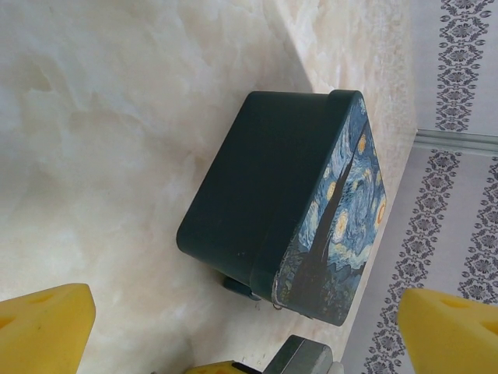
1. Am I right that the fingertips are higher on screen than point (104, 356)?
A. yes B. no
A
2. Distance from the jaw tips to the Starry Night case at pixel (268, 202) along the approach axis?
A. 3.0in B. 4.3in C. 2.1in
A
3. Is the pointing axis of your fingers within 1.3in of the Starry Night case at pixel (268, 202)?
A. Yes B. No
A
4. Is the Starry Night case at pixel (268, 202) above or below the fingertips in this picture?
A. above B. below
A
